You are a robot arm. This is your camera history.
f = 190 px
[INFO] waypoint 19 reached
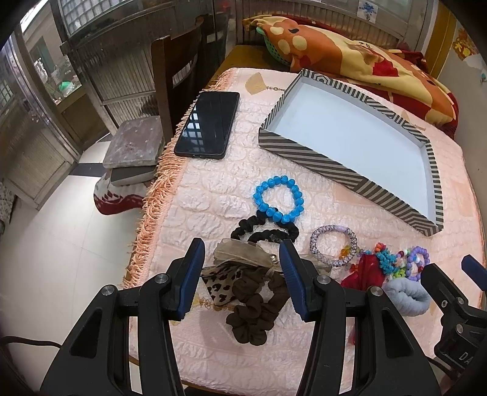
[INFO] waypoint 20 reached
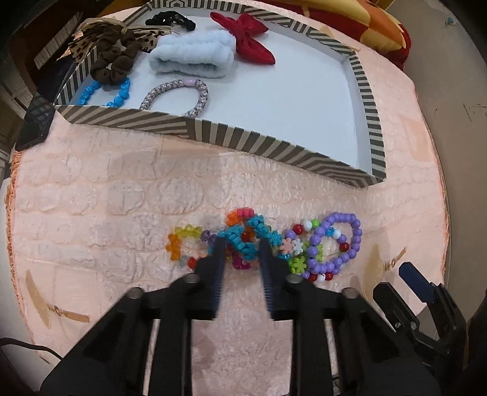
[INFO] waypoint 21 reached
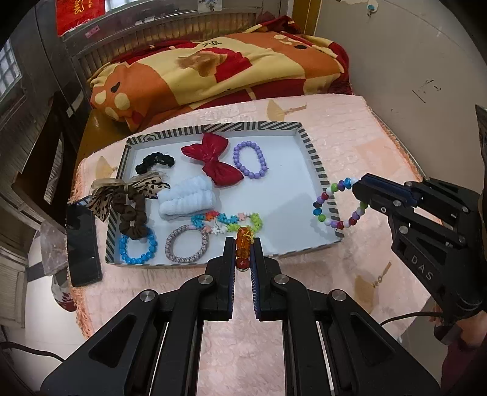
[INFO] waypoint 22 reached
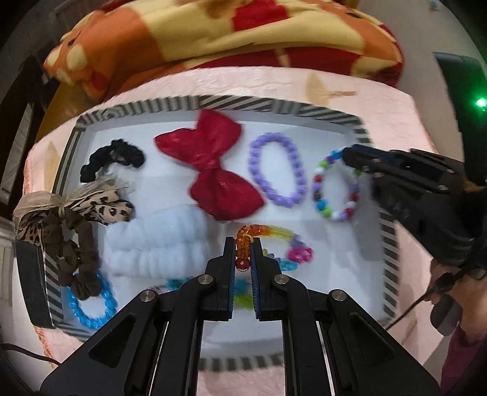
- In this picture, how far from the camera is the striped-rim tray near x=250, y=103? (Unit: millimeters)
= 166
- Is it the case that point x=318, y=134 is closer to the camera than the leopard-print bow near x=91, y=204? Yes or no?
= no
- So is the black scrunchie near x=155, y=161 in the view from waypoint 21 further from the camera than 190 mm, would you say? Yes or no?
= yes
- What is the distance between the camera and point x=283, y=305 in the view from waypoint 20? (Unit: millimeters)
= 68
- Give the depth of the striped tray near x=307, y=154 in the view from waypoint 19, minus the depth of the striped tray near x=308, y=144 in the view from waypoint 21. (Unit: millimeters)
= -90
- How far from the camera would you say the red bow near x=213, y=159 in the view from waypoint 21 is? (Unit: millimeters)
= 285
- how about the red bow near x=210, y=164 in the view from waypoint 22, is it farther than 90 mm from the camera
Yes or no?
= yes
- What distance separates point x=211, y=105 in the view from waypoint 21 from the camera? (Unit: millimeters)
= 349
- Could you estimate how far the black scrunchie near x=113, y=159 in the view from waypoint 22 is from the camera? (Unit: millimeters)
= 138
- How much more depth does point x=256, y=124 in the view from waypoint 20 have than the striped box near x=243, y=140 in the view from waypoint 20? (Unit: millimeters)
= 29
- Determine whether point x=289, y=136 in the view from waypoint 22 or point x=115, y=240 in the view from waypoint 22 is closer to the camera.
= point x=115, y=240 in the view from waypoint 22
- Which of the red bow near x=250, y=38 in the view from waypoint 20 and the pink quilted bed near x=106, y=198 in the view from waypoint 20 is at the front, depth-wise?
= pink quilted bed
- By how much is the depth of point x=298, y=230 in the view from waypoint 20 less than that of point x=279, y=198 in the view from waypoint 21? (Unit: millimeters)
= 138
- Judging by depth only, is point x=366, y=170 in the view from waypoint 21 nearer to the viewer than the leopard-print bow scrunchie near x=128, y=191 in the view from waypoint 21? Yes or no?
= no
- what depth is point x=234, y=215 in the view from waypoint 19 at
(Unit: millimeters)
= 213
